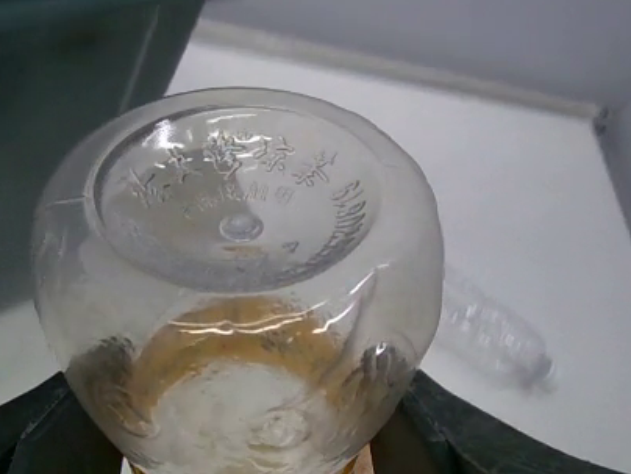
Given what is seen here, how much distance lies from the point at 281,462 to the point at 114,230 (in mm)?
47

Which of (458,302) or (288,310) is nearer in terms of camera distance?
(288,310)

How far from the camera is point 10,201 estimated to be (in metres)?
0.303

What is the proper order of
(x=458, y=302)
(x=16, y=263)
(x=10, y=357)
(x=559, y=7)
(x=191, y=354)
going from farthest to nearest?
(x=559, y=7)
(x=458, y=302)
(x=10, y=357)
(x=16, y=263)
(x=191, y=354)

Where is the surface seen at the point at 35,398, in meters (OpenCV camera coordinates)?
(-0.049, 0.028, 0.102)

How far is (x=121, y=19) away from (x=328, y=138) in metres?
0.145

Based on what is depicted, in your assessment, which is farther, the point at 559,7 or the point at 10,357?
the point at 559,7

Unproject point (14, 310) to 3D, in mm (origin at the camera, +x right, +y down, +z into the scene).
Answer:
(-240, 58, 468)

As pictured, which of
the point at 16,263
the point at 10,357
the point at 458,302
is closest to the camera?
the point at 16,263

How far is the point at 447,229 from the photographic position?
71.1 cm

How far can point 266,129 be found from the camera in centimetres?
11.4

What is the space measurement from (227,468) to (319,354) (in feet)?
0.081

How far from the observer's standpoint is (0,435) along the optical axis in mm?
84

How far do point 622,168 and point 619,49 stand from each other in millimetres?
176

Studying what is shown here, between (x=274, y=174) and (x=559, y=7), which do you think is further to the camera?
(x=559, y=7)

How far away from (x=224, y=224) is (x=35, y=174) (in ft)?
0.750

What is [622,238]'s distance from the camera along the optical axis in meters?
0.841

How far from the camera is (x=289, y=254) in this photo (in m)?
0.097

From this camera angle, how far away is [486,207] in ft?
2.477

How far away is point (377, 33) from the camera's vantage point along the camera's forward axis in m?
0.759

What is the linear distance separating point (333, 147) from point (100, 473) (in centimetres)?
8.0

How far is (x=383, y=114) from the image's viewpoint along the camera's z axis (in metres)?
0.752

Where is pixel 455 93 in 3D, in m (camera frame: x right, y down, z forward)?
(0.181, -0.186, 0.830)
